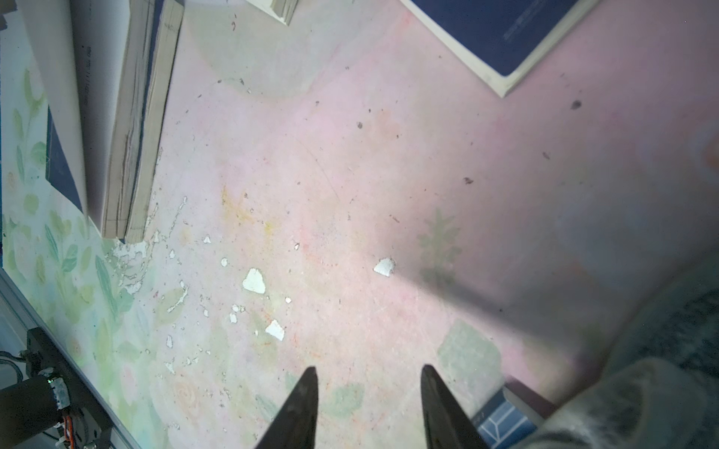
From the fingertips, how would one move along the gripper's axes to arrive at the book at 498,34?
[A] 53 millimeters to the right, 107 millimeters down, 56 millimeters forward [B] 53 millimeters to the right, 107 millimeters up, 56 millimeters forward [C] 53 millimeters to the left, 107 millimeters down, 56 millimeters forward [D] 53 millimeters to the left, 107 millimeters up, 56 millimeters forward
[B]
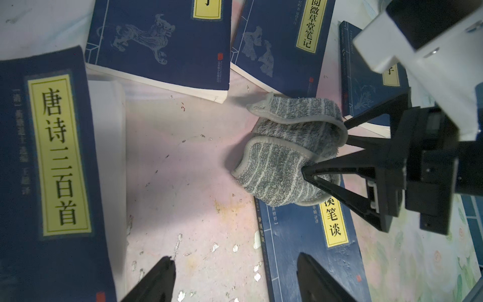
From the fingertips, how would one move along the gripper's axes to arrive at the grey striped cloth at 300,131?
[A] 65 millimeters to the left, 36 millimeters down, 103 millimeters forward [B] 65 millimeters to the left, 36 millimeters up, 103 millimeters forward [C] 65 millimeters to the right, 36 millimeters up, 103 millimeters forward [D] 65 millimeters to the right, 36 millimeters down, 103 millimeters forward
[C]
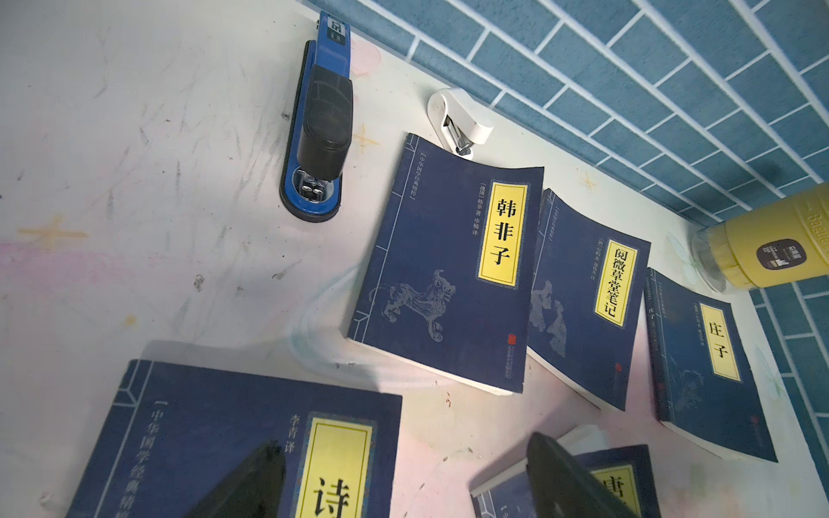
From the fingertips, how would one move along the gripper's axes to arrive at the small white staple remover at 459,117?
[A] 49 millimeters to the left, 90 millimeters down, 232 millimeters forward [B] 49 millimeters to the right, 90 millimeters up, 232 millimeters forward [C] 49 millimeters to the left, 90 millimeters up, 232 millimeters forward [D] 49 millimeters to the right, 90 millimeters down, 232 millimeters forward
[B]
